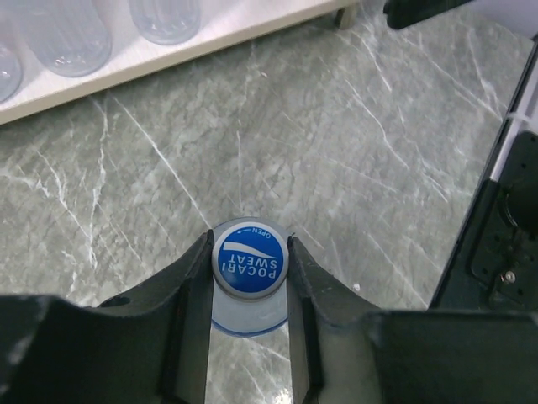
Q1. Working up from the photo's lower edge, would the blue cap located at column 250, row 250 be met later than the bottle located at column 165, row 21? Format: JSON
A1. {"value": "no"}

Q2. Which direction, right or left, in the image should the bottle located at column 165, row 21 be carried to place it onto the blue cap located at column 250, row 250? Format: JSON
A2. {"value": "right"}

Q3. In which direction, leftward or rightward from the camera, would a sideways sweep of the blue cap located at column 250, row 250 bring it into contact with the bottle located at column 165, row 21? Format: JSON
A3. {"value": "leftward"}

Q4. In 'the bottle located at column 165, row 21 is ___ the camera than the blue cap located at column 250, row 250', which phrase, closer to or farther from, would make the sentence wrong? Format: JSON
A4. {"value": "closer to"}

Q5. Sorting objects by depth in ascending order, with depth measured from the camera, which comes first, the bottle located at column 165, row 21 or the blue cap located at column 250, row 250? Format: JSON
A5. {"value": "the blue cap"}

